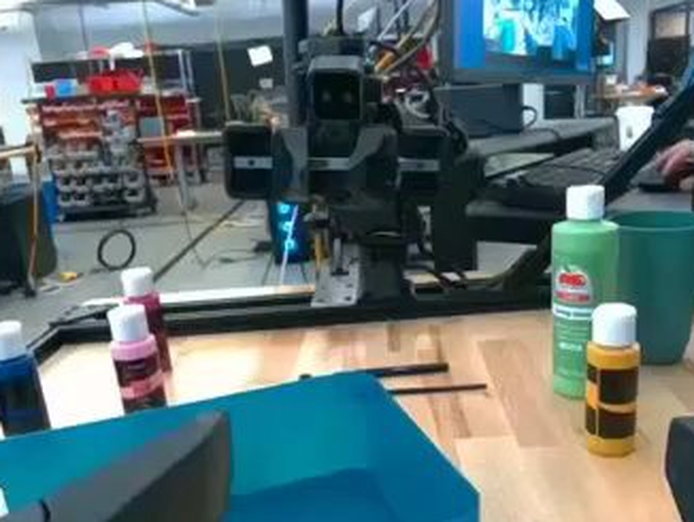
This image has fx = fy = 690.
In a top-to-bottom list of what's in the photo, would the green bottle near [584, 252] be placed after the yellow bottle near [612, 348]?
1. yes 2. no
Answer:
2
To centre the green bottle near [584, 252], which direction would be productive to pan, left or right?
1. right 2. left
Answer:
1
